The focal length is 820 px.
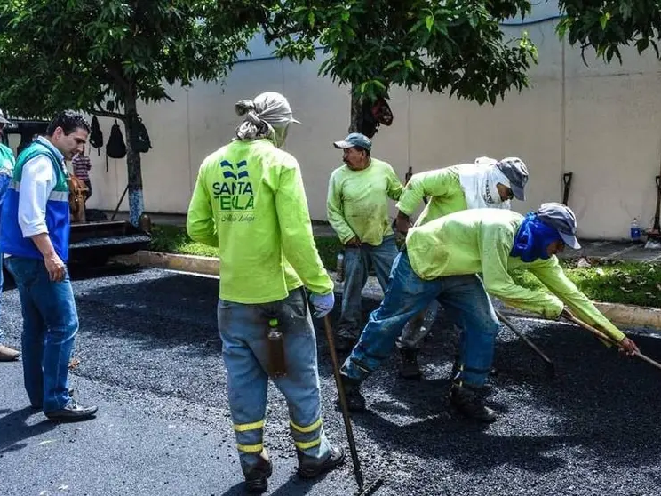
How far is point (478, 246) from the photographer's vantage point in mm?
4574

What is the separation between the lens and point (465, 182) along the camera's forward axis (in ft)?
18.3

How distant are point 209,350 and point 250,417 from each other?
262 centimetres

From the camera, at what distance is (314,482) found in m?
3.98

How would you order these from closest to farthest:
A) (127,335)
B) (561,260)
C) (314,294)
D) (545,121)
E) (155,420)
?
1. (314,294)
2. (155,420)
3. (127,335)
4. (561,260)
5. (545,121)

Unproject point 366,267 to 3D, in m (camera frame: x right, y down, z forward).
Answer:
(0.28, 0.15, 6.48)

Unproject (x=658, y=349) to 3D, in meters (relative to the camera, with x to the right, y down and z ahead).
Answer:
(2.51, 0.78, 6.22)

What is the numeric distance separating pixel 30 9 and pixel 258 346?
8.44 meters

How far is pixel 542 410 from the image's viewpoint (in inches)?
193

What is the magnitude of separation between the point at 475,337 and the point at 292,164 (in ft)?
5.50

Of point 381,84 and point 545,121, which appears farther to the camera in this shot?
point 545,121

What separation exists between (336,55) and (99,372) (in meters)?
3.73

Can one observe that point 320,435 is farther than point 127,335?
No

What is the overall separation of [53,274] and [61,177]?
0.57 metres

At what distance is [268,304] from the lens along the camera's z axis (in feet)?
12.5

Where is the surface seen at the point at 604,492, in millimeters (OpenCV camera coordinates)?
(1266, 1127, 3763)

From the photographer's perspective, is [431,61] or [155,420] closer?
[155,420]

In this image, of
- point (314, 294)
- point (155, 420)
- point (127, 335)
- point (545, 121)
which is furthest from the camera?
point (545, 121)

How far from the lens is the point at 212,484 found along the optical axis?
3.98m

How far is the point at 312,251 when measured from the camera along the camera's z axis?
3723 mm

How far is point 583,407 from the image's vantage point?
4.92 meters

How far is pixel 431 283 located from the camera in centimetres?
476

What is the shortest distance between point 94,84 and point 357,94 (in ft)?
16.5
